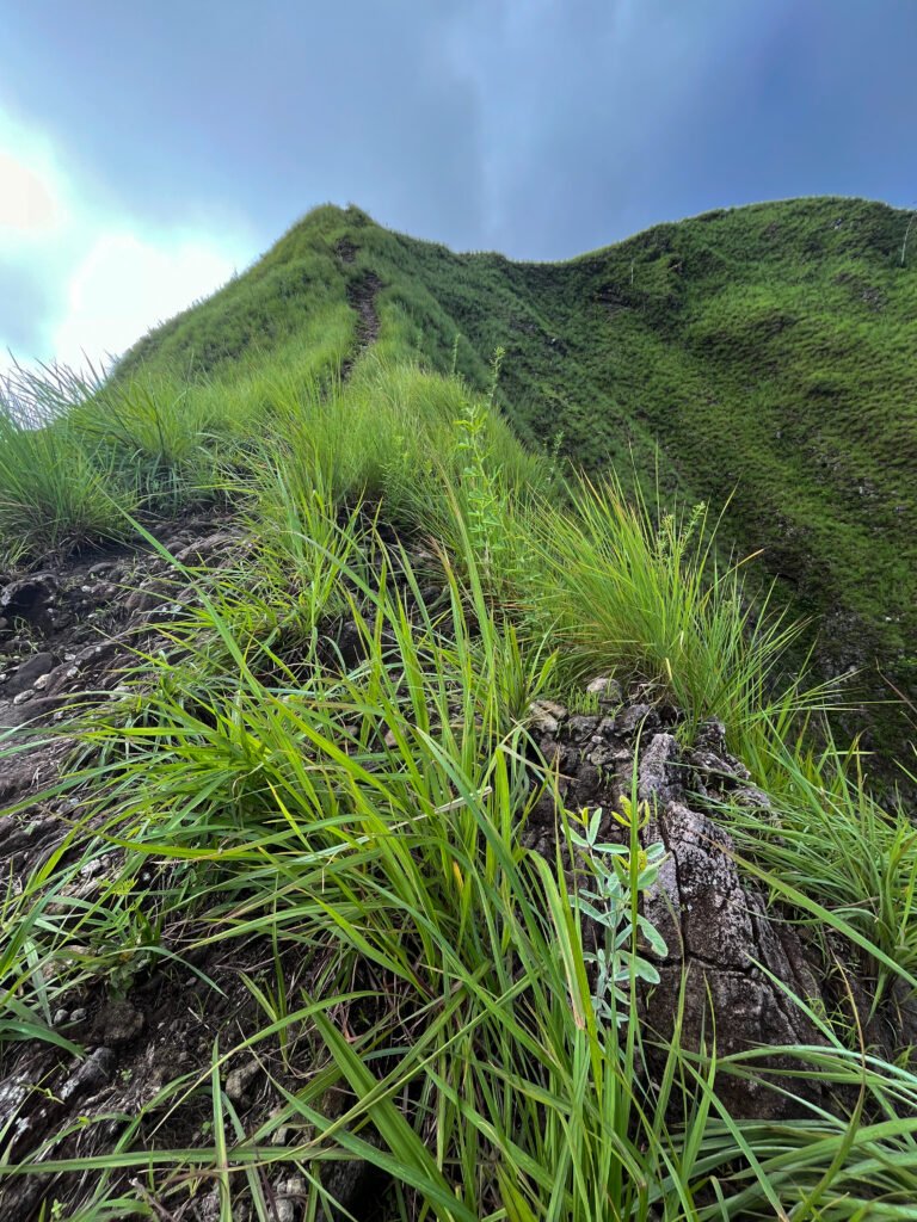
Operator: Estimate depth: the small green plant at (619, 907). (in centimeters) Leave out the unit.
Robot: 64.1
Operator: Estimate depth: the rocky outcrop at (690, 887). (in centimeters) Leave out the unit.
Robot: 82.2
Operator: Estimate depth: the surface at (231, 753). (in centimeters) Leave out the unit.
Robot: 87.6
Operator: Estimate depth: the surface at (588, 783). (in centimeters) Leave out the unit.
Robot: 94.3
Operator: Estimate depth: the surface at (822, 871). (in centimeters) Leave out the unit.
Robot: 83.3
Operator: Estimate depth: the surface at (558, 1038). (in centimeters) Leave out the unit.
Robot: 63.9
